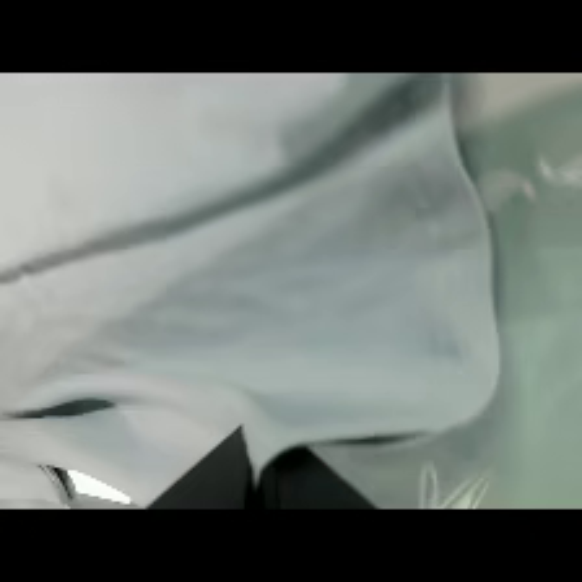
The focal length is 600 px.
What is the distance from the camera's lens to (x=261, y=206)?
25.7 centimetres

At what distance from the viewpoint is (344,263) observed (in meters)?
0.25

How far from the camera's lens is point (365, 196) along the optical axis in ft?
0.74

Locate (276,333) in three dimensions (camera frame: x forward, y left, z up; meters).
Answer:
(0.291, -0.012, -0.005)

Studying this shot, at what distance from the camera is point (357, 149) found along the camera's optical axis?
217 millimetres

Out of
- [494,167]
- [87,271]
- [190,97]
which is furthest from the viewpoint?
[87,271]

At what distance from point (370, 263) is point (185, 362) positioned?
0.444ft

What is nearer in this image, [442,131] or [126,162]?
[442,131]

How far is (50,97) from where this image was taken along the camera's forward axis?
33.7 cm

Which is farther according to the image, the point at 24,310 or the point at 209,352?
the point at 24,310

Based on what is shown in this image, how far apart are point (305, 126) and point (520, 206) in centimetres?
8.3

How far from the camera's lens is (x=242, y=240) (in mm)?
273

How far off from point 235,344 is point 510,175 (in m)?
0.16

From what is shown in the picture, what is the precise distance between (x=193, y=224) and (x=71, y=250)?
12.6 centimetres

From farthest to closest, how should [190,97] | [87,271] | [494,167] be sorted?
[87,271]
[190,97]
[494,167]

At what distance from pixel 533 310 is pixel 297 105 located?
0.11 metres

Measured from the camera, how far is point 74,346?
1.370 feet

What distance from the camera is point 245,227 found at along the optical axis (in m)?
0.27

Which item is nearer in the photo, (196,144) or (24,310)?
(196,144)

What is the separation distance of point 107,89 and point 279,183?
11.7 centimetres

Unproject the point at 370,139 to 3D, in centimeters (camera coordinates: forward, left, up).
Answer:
(21.2, -4.2, 6.6)

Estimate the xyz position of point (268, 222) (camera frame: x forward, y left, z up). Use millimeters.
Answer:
(259, -7, 44)

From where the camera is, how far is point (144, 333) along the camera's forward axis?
0.36 meters
